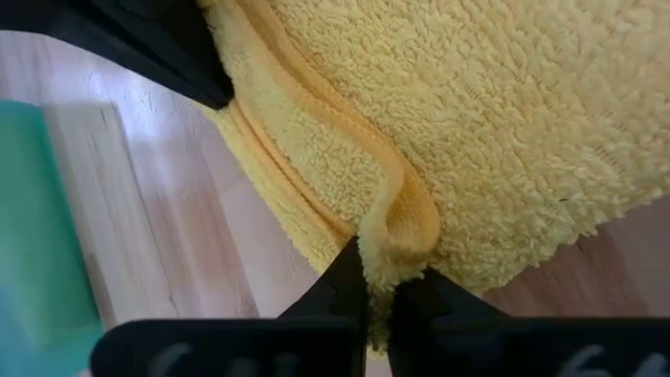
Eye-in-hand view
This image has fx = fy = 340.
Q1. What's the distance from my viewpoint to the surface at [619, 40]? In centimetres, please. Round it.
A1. Around 7 centimetres

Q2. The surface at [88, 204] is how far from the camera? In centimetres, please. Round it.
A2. Around 24 centimetres

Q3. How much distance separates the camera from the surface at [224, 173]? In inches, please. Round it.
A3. Around 6 inches

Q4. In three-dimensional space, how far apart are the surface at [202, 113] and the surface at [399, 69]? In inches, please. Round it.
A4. Around 4 inches

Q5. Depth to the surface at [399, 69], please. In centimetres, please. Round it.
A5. Around 10 centimetres

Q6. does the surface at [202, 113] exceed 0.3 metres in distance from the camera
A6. Nope

